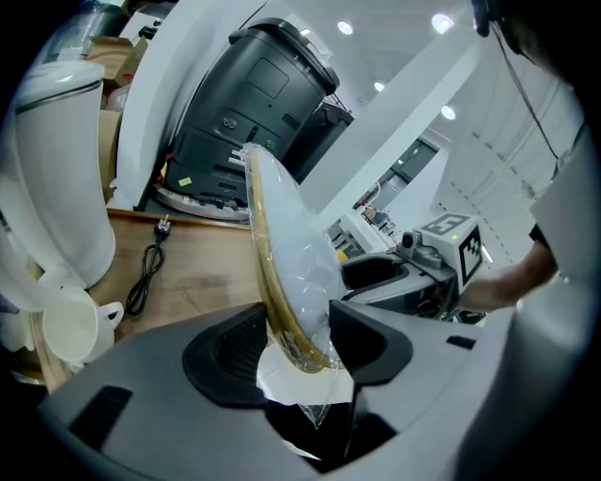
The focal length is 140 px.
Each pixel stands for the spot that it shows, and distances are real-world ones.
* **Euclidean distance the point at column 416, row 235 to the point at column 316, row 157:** 0.928 meters
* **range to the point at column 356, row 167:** 0.566 meters
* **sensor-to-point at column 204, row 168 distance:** 0.527 meters
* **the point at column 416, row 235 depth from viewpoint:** 0.158 meters
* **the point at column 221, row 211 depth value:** 0.702 meters
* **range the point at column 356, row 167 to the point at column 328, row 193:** 0.178 meters
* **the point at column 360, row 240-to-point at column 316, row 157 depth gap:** 0.162 meters
